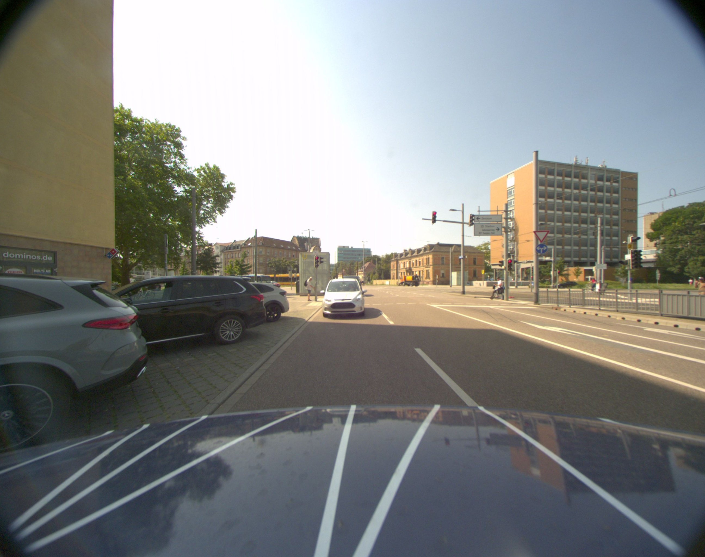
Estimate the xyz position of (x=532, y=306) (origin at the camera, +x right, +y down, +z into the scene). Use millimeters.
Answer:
(10248, 1475, 14221)

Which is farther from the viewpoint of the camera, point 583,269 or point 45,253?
point 583,269

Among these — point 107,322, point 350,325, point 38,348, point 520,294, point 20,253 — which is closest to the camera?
point 38,348

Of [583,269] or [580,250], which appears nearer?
[583,269]

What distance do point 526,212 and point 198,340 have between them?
9582 centimetres

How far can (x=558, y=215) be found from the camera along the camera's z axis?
7713 centimetres

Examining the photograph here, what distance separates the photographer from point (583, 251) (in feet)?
261

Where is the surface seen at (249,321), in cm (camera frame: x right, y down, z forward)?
(-260, 101, 617)

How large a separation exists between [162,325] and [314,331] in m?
4.05

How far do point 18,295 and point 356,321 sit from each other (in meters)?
7.98

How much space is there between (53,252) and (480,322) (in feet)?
60.8

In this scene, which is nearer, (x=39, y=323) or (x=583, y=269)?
(x=39, y=323)

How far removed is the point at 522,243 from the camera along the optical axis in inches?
3131

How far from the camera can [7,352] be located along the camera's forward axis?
2166 millimetres

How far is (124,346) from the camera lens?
2653mm

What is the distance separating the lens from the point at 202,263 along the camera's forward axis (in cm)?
2704

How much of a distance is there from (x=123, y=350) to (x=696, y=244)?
9348 cm

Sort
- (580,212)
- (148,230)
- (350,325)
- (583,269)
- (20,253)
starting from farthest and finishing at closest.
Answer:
(580,212), (583,269), (148,230), (20,253), (350,325)

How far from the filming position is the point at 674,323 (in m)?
8.33

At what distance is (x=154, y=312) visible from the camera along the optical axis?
4.96 meters

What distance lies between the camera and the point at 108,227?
45.2ft

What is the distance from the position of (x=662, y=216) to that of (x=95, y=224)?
10315cm

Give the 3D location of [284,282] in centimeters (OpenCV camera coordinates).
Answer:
(-1937, 48, 6857)
